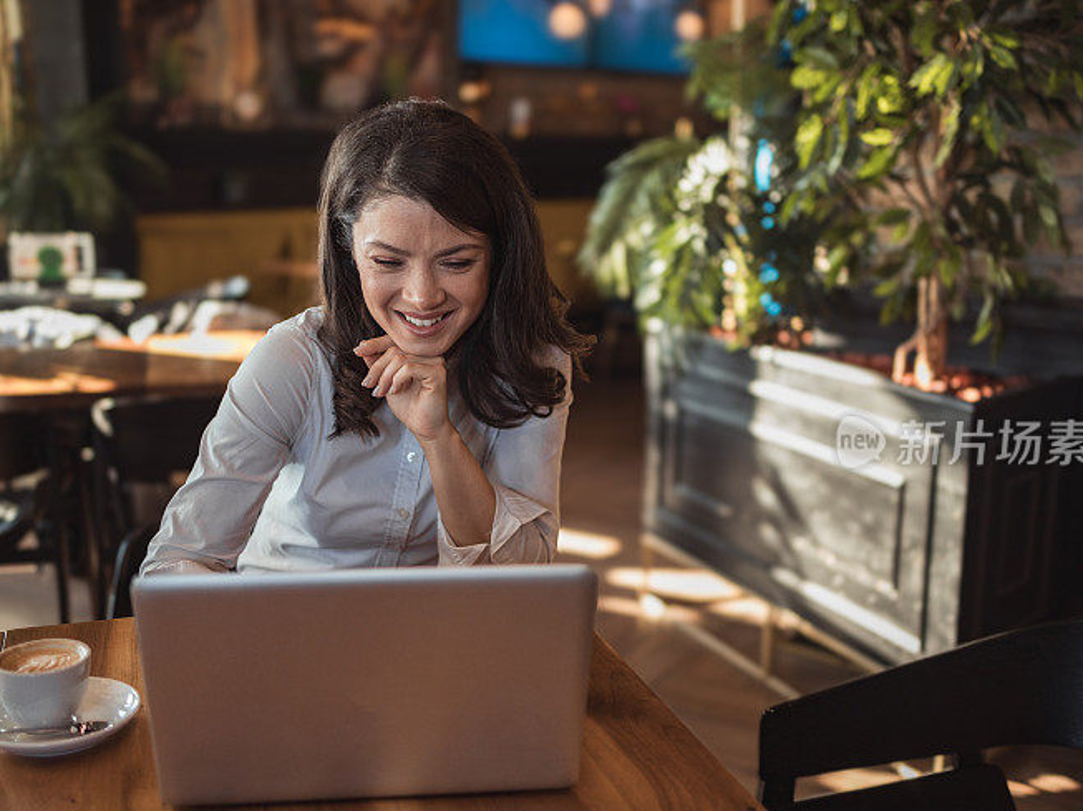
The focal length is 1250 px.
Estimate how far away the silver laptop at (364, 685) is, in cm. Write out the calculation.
Endpoints: (144, 691), (588, 679)
Physical size ~ 34.0 cm
Size in the image = sqrt((588 - 144)**2 + (691 - 679)**2) = 444 px
Depth = focal length * physical size / size in the image = 1250 * 34.0 / 444 = 95.7 cm
